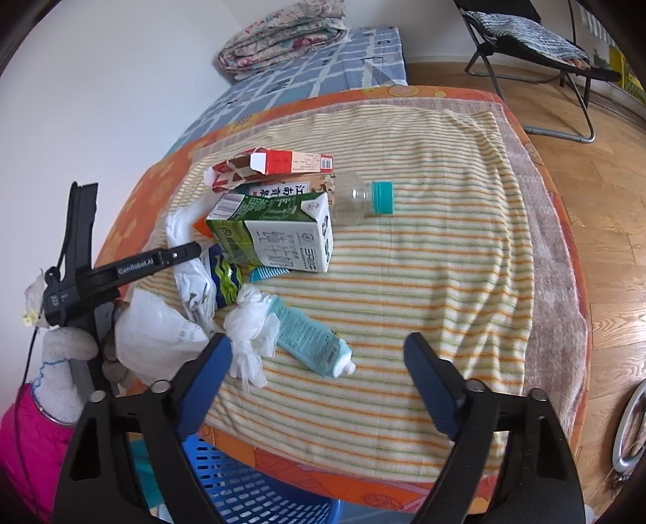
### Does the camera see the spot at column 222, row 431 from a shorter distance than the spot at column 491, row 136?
yes

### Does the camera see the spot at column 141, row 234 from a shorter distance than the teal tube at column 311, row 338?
no

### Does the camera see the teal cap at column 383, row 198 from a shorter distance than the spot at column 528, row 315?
no

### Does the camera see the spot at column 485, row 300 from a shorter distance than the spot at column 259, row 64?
yes

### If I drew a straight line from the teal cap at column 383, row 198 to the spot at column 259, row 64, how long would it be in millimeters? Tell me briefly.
roughly 1364 millimetres

